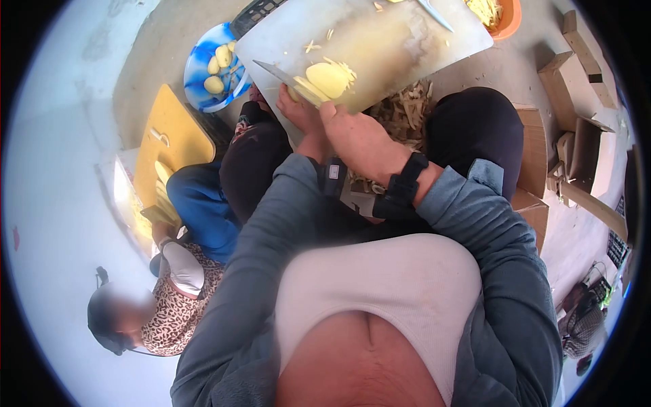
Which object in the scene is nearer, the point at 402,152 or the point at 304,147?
the point at 402,152

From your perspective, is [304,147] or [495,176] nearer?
[495,176]

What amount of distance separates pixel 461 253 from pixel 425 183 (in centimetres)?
9.3

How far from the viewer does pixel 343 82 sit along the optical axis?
375mm

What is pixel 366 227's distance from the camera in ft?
1.314

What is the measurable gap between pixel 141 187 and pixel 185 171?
1.793 feet

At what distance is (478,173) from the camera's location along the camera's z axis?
8.11 inches

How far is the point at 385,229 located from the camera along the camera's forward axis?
0.396m

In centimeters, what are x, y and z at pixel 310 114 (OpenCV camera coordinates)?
(-2.1, -15.0, 35.4)

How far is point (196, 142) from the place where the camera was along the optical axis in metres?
0.533

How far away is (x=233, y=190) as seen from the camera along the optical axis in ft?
1.096

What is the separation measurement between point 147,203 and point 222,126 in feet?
1.719

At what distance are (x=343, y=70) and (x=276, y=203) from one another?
0.300 metres

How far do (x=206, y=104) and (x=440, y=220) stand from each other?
86.6 centimetres

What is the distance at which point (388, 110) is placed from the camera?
565 millimetres

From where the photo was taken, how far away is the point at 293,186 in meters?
0.305

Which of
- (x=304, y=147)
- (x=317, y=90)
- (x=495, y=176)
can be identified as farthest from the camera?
(x=317, y=90)

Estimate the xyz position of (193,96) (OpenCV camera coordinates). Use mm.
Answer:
(-536, -418, 666)

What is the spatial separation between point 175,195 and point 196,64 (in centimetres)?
62.2

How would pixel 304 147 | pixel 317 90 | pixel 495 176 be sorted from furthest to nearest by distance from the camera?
pixel 317 90
pixel 304 147
pixel 495 176

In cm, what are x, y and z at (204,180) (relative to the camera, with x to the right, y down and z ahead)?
(-33.6, -4.9, 52.5)

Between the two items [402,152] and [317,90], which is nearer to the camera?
[402,152]

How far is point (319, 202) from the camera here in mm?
321
